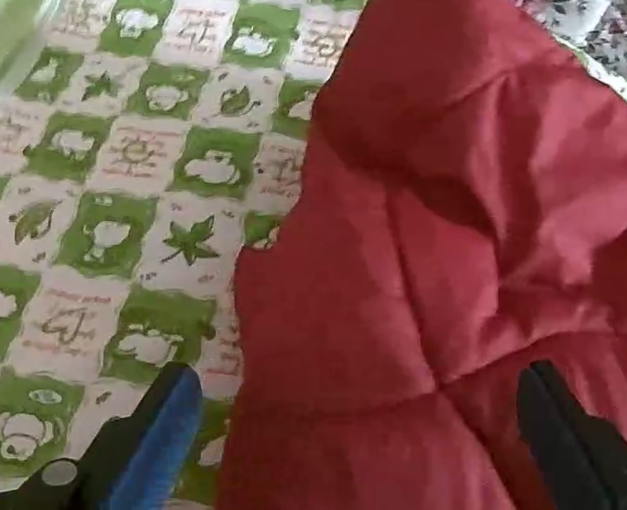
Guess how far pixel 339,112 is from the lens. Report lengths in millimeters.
184
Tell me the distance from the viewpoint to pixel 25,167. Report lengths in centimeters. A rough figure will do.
23
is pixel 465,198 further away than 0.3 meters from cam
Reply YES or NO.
NO
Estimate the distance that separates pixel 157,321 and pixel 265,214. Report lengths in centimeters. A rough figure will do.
8
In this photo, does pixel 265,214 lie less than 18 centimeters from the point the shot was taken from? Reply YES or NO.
NO
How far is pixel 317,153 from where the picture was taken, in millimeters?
183
